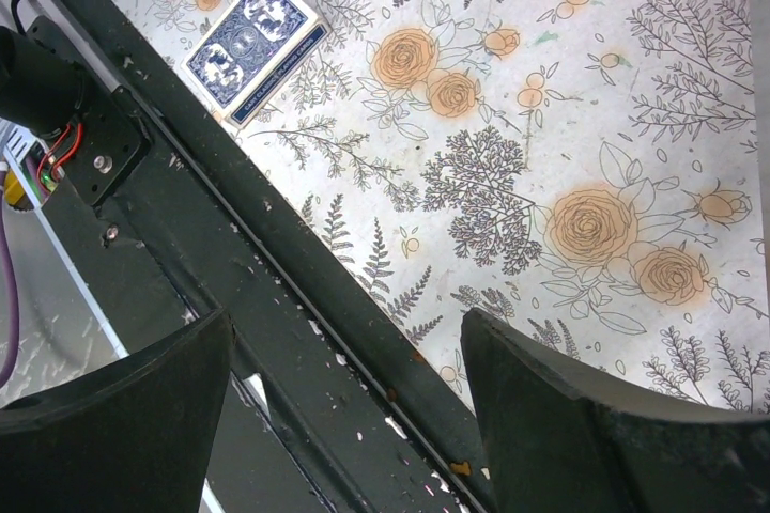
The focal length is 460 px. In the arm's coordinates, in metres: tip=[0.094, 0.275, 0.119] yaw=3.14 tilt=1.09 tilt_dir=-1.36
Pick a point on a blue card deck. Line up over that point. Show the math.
Blue card deck: at (266, 32)
Where the gripper would land: (429, 328)
Offset right in the image ≈ -0.093 m
Offset up in the image ≈ 0.193 m
Image right, in the arm's axes = (cos(yaw), sin(yaw)) = (cos(3.14), sin(3.14)) = (-1.000, 0.002)
Image up, in the arm's axes = (-sin(yaw), cos(yaw)) = (-0.002, -1.000)
Move = offset right × image right + offset up × image up = -0.093 × (-1.000, 0.002) + 0.193 × (-0.002, -1.000) = (0.093, -0.193) m
Goal = tip + move = (0.094, 0.275) + (0.093, -0.193) = (0.187, 0.082) m
Distance to move = √(0.093² + (-0.193)²) = 0.214 m
Already lined up (within 0.02 m)? 0.214 ≥ 0.02, so no
